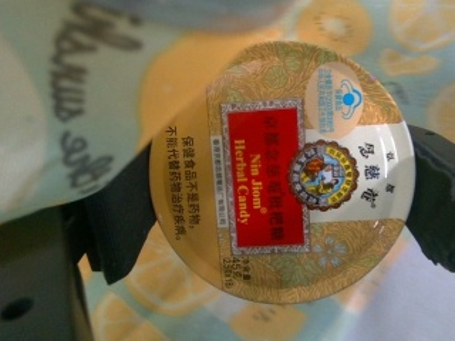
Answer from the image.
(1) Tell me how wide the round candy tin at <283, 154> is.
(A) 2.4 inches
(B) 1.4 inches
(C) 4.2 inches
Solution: (A)
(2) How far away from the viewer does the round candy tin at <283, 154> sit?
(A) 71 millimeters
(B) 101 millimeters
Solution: (A)
